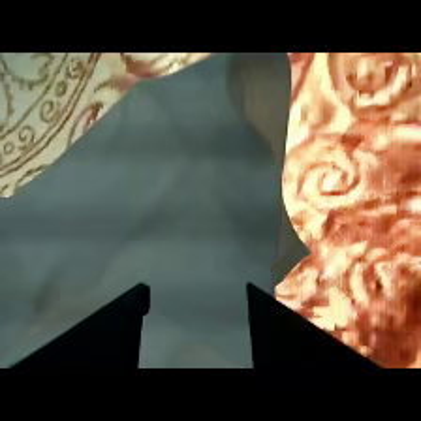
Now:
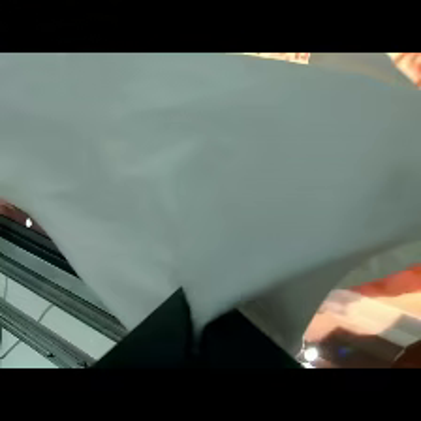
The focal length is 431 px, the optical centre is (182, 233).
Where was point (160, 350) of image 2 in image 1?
on the gripper
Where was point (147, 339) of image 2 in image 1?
on the gripper
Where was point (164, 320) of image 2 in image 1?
on the gripper
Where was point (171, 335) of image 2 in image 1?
on the gripper
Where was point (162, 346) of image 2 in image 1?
on the gripper
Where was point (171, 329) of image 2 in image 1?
on the gripper
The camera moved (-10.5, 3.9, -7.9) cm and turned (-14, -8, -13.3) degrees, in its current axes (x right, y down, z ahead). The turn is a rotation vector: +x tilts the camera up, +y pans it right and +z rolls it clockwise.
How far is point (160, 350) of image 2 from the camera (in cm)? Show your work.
In image 1: it moves with the camera, so can't triangulate
Estimated depth ≈ 11.0 cm
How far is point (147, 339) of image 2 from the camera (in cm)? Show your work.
In image 1: it moves with the camera, so can't triangulate
Estimated depth ≈ 11.6 cm
